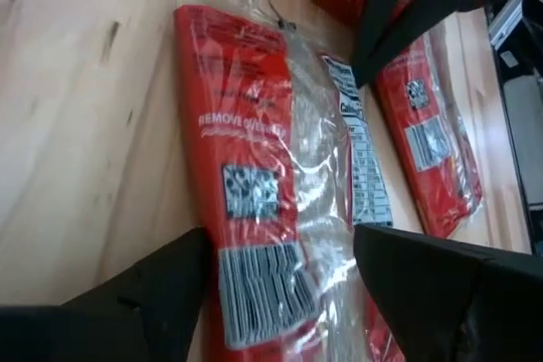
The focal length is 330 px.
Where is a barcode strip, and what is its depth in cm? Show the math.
Position in the image: (267, 286)
Endpoints: (263, 247), (272, 338)
Size in the image = sqrt((272 - 263)**2 + (338 - 247)**2) = 91 px
Actual size ~ 2.6 cm
Distance from the camera = focal length * actual size / size in the image = 330 * 2.6 / 91 = 9.4 cm
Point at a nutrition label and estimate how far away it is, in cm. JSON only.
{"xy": [372, 210], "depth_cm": 13.8}
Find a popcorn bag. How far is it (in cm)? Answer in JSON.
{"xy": [264, 130], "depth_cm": 10.8}
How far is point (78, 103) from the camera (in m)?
0.087
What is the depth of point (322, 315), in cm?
10.9
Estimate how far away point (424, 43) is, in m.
0.215
